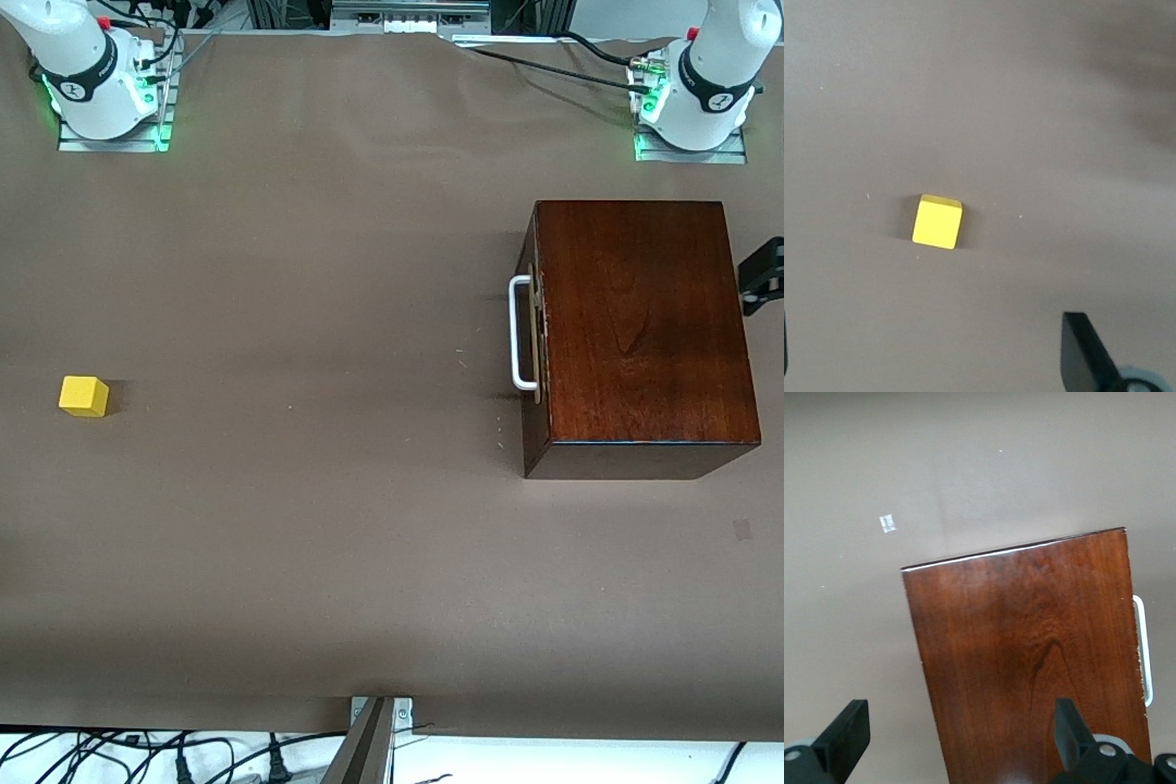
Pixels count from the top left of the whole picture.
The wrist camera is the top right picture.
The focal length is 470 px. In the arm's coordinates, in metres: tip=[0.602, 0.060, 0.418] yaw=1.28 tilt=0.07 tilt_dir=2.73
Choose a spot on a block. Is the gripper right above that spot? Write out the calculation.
Block: pixel (937, 222)
Where the gripper would land: (944, 184)
Error right in the picture ~ -0.008 m
Error up in the picture ~ -0.038 m
Picture right, in the arm's axes = (cos(yaw), sin(yaw)) = (cos(1.28), sin(1.28)) = (0.287, 0.958)
Picture up, in the arm's axes = (-sin(yaw), cos(yaw)) = (-0.958, 0.287)
Move = error right * picture right + error up * picture up = -0.008 * (0.287, 0.958) + (-0.038) * (-0.958, 0.287) = (0.034, -0.019) m
New position = tip + move = (0.602, 0.060) + (0.034, -0.019) = (0.636, 0.041) m
Distance to move = sqrt(0.034**2 + (-0.019)**2) = 0.039 m
Lined up (within 0.02 m)? 0.039 >= 0.02, so no
